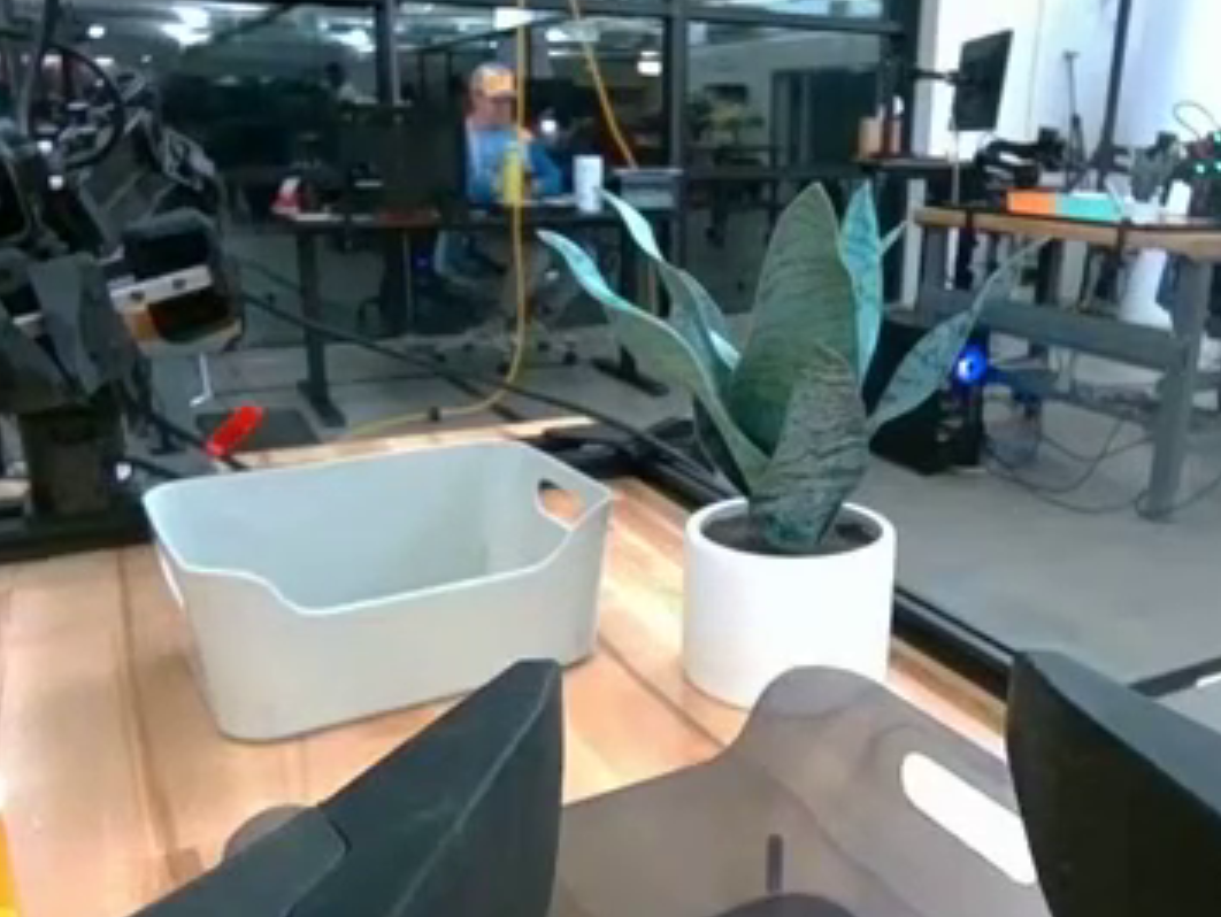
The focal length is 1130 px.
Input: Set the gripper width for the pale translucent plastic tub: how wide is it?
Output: 17.9 centimetres
